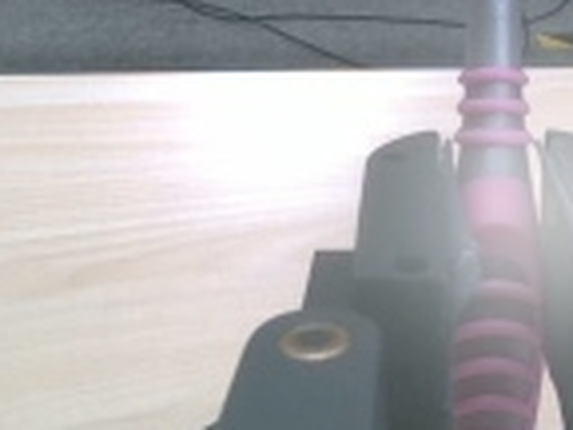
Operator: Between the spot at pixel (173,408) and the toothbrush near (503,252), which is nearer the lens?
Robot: the toothbrush near (503,252)
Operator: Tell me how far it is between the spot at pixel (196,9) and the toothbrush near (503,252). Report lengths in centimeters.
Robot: roughly 149.9 centimeters
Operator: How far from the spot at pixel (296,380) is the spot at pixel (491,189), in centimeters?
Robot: roughly 4.5 centimeters
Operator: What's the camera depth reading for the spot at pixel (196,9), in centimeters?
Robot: roughly 153.8 centimeters
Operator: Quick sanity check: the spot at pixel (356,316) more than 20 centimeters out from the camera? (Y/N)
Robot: N
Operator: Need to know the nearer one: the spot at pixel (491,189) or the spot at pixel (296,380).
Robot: the spot at pixel (296,380)
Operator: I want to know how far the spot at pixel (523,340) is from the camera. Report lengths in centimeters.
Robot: roughly 9.3 centimeters
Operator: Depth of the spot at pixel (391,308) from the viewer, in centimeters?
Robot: roughly 7.8 centimeters
